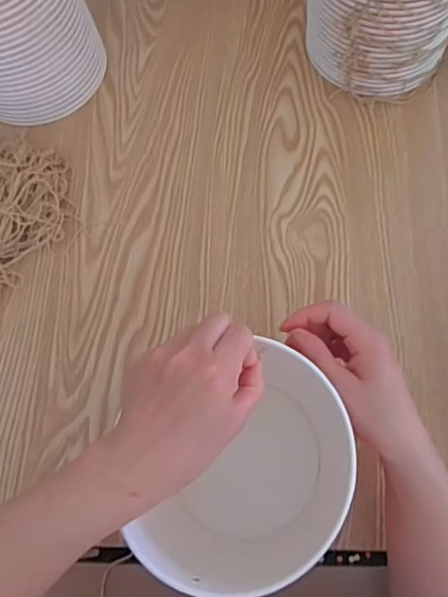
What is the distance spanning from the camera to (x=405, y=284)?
51.2cm

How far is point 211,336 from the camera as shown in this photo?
1.100 ft

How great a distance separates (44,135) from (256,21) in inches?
11.45

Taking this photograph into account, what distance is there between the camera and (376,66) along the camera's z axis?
531 mm

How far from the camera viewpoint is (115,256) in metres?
0.557

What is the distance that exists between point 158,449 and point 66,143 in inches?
16.06

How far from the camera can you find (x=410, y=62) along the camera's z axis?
52.6 centimetres

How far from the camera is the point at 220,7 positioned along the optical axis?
641mm

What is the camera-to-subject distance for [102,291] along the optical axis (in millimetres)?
548

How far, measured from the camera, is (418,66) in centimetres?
54.3

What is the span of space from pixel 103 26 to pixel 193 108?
0.567 feet

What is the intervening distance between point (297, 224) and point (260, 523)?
0.289 meters

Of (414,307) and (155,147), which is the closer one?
(414,307)

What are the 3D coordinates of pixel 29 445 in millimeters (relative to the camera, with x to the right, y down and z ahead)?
(-177, 133, 512)

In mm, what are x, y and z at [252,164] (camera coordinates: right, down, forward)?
(33, -150, 570)

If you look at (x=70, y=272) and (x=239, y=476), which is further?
(x=70, y=272)

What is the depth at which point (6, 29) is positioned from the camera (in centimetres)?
50.2

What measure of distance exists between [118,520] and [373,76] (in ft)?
1.612

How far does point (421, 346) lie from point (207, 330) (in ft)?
0.834

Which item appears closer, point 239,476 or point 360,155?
point 239,476

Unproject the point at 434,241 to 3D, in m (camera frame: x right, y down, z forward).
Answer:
(0.218, -0.060, 0.520)
